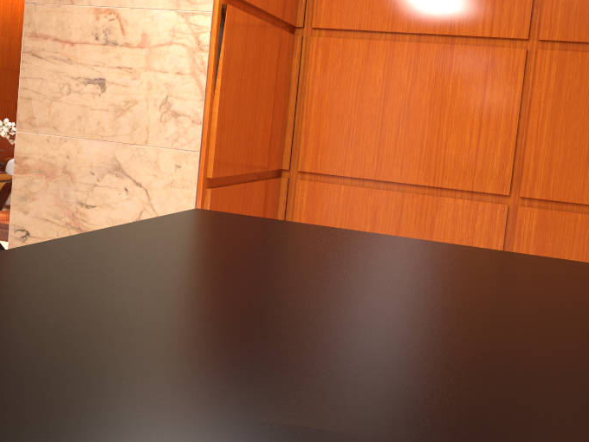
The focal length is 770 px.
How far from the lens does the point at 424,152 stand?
412 cm

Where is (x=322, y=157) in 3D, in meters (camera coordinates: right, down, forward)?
(0.16, -0.35, 4.27)

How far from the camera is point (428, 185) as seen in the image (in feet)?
13.6

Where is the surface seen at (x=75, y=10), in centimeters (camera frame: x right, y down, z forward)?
(-99, -95, 336)

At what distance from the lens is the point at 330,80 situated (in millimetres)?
4213

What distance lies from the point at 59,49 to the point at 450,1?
2.01 m

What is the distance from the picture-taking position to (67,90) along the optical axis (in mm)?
3415

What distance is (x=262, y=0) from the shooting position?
3.63 metres

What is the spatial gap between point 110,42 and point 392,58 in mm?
1555

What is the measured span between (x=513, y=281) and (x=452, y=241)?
2.87m

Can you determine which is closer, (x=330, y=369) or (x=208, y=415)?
(x=208, y=415)

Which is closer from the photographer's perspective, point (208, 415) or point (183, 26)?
point (208, 415)

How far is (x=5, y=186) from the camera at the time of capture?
7.83m

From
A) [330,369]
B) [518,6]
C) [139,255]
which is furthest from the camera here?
[518,6]

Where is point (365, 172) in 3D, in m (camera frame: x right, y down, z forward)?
(0.38, -0.27, 4.22)

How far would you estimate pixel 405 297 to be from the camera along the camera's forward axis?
3.57ft

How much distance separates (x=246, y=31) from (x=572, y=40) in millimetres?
1646

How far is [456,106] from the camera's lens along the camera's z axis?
4.05 meters

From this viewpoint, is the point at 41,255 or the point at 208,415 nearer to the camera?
the point at 208,415

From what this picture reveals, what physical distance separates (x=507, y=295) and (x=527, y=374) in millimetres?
398

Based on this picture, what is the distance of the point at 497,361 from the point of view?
0.83m

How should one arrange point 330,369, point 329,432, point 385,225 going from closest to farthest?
point 329,432 < point 330,369 < point 385,225

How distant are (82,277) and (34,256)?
0.14 metres
